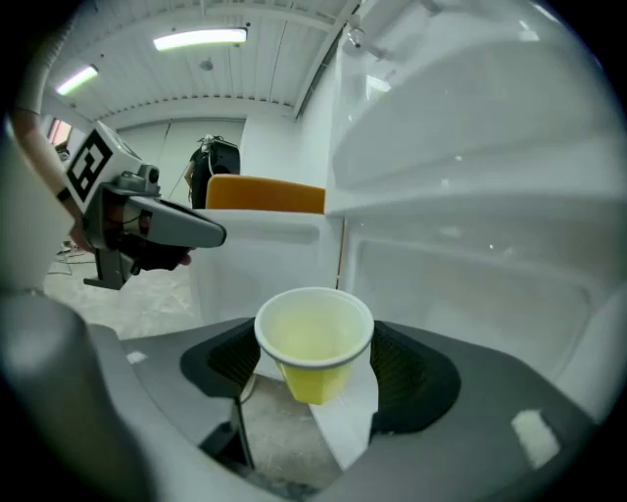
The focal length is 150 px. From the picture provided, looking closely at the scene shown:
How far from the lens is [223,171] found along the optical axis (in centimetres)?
112.1

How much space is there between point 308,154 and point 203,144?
4.428 ft

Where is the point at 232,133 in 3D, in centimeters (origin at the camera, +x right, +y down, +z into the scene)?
(-170.2, -235.4, 235.3)

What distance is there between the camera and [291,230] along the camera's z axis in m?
0.24

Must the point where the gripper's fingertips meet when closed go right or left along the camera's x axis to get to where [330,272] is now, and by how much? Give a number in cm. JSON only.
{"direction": "right", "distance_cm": 3.2}

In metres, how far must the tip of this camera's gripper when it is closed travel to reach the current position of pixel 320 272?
0.14

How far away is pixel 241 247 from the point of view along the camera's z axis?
10.55 inches

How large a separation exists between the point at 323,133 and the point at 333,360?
1900 mm

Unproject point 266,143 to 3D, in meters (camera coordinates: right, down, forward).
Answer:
(-0.932, -2.009, 2.416)

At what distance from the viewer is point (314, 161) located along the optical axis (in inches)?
64.66

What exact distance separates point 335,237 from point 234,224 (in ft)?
0.61

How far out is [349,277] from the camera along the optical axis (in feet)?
0.76

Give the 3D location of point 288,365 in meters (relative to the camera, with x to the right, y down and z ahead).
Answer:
(-0.013, 0.057, 0.061)

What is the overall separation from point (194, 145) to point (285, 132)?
1.90 metres

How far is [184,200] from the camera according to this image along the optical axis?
2.24 metres

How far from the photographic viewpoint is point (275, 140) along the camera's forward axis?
8.054ft

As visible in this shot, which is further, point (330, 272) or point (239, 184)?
point (239, 184)

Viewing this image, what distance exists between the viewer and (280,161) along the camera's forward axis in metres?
2.51

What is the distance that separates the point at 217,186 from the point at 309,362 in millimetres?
564

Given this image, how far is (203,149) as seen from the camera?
102.5 centimetres

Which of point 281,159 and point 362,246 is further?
point 281,159

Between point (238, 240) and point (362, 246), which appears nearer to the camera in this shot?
point (362, 246)

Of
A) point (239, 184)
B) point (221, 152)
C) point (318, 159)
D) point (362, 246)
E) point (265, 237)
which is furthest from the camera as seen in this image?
point (318, 159)

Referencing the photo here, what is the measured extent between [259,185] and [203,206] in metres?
1.14

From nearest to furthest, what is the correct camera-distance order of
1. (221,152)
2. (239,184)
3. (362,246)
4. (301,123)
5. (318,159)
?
(362,246) < (239,184) < (221,152) < (318,159) < (301,123)

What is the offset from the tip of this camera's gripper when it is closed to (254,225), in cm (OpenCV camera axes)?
(-10.2, -9.5, 14.3)

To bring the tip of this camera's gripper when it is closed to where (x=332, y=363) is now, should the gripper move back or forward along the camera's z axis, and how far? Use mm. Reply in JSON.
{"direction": "back", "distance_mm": 46}
